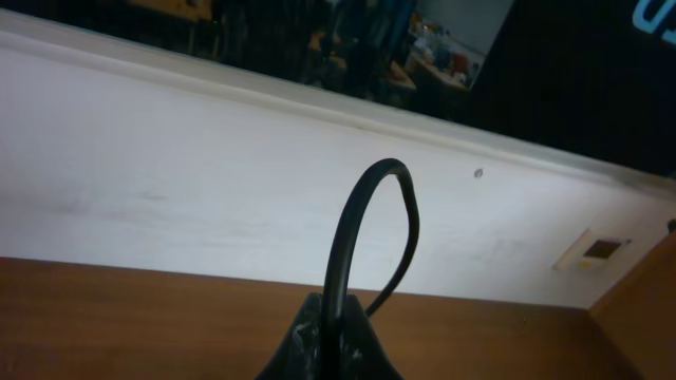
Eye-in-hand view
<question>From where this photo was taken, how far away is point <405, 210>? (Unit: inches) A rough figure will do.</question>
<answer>Point <405, 210> is at a depth of 25 inches.</answer>
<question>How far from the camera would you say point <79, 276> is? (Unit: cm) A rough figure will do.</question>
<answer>In camera coordinates, point <79, 276> has a depth of 58 centimetres.</answer>
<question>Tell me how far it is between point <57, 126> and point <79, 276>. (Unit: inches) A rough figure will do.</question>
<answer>The segment joining point <57, 126> and point <79, 276> has a length of 11 inches.</answer>
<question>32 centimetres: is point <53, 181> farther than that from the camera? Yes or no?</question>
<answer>Yes.</answer>
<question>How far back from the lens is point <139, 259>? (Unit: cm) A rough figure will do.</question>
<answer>Relative to the camera, point <139, 259> sits at a depth of 61 centimetres.</answer>
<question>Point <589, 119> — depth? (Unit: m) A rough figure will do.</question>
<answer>Along the camera's viewing axis, point <589, 119> is 0.66 metres out.</answer>
